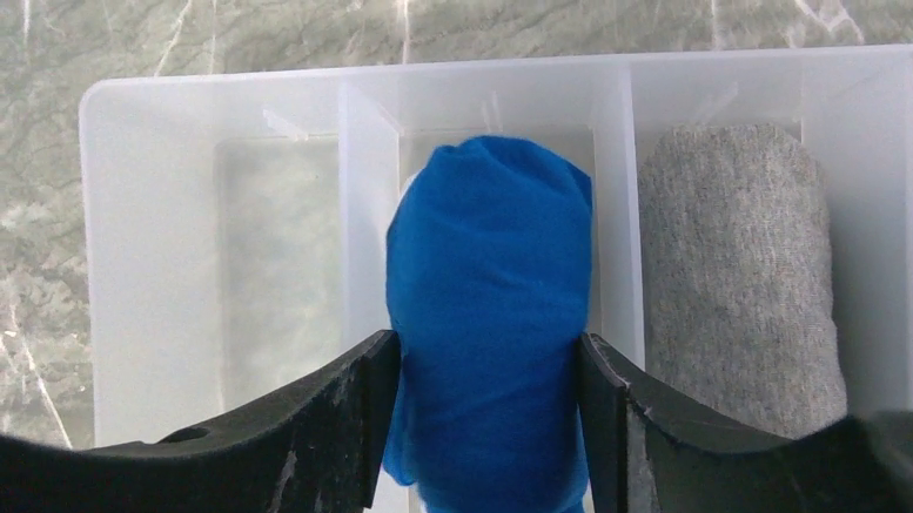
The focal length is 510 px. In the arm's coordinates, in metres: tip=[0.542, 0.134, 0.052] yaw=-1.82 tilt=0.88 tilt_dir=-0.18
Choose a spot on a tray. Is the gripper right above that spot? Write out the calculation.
Tray: pixel (153, 176)
Where the gripper would land: (487, 343)
Error right in the picture ~ -0.106 m
Error up in the picture ~ 0.050 m
Picture right, in the arm's axes = (cos(yaw), sin(yaw)) = (cos(-1.82), sin(-1.82)) = (-0.247, -0.969)
Picture up, in the arm's axes = (-sin(yaw), cos(yaw)) = (0.969, -0.247)
Move = error right * picture right + error up * picture up = -0.106 * (-0.247, -0.969) + 0.050 * (0.969, -0.247) = (0.075, 0.090) m
Target = tip + move = (0.542, 0.134) + (0.075, 0.090) = (0.617, 0.224) m
Length of the move = sqrt(0.075**2 + 0.090**2) = 0.117 m
Lined up (within 0.02 m)? 0.117 >= 0.02, so no
